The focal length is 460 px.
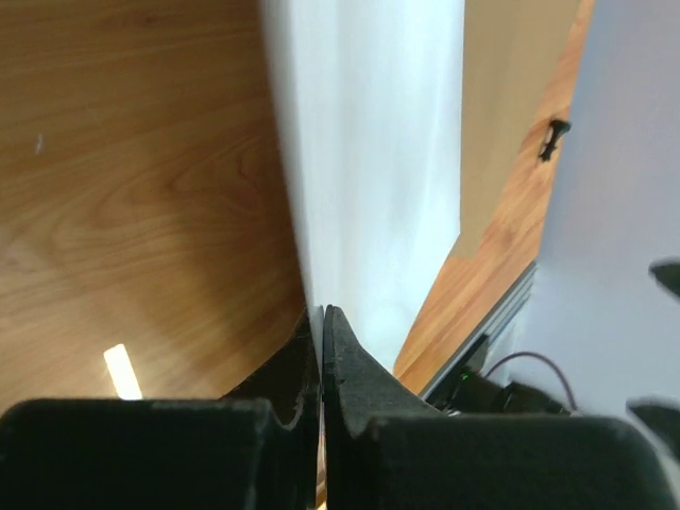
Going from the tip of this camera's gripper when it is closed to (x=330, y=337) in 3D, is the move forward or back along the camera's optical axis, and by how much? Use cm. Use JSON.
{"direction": "back", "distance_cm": 3.8}

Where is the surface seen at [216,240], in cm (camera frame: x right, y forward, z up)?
(-6.5, 24.0, 0.8)

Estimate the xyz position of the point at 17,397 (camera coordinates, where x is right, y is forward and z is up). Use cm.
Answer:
(-13.4, 18.4, -5.9)

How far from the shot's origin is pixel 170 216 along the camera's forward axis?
214 mm

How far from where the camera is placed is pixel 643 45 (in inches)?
23.58

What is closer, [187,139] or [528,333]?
[187,139]

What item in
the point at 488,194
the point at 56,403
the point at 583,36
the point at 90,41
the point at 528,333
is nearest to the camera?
the point at 56,403

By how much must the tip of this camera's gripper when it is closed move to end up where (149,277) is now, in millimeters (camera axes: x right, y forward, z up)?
(-85, 66, 8)

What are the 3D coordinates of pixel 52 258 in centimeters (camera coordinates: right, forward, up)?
(-11.4, 17.7, -0.1)

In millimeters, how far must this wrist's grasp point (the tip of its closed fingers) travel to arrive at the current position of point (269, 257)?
134

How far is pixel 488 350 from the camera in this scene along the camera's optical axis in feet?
2.447

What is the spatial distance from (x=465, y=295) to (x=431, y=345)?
8.3cm

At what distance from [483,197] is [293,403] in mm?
468

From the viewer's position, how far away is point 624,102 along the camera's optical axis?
64.0 cm

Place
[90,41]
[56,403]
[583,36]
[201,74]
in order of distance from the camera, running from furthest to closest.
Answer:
1. [583,36]
2. [201,74]
3. [90,41]
4. [56,403]

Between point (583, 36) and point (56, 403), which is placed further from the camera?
point (583, 36)

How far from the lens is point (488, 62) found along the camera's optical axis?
0.404 metres

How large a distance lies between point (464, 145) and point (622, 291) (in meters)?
0.520

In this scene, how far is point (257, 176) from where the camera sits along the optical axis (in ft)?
0.817

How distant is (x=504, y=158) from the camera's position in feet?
1.680

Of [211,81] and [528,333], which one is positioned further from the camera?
[528,333]

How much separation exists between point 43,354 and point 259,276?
0.395ft

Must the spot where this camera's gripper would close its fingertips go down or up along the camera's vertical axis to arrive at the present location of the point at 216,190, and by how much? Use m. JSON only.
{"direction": "up", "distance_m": 0.051}

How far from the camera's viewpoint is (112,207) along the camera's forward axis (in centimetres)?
19.0

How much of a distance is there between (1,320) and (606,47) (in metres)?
0.731

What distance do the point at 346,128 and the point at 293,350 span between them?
0.186m

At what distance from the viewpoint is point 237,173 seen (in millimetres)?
237
